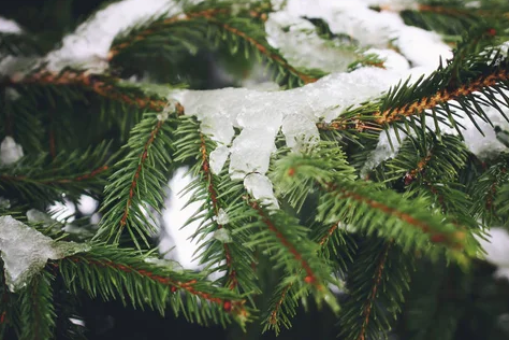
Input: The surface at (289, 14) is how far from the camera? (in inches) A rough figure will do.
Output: 12 in
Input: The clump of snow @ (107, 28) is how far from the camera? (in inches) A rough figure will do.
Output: 13 in
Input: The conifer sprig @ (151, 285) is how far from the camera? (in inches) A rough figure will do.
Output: 8 in
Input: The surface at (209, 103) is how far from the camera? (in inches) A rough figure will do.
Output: 10 in
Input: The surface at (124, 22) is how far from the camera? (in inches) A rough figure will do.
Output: 13 in
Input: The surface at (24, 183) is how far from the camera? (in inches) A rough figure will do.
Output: 11 in
